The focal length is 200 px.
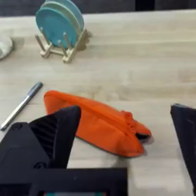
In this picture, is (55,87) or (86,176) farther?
(55,87)

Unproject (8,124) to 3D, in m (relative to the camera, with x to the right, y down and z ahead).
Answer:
(-0.202, 0.060, 0.489)

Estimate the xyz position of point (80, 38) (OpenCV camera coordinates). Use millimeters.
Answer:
(-48, -166, 568)

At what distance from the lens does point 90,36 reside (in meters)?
0.587

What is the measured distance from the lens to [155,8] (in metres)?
1.849

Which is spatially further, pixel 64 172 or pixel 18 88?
pixel 18 88

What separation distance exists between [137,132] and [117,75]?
0.651ft

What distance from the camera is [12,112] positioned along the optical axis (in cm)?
49.0

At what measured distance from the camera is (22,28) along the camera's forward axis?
25.24 inches

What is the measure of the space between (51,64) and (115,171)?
0.494 meters

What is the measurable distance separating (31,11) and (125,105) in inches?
78.50

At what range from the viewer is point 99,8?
1.946 m

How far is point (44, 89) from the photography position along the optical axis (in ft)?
1.706

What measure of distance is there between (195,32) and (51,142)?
0.546 m

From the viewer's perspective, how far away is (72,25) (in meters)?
0.488

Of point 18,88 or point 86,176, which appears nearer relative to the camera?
point 86,176

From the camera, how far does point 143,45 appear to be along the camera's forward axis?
1.775 feet
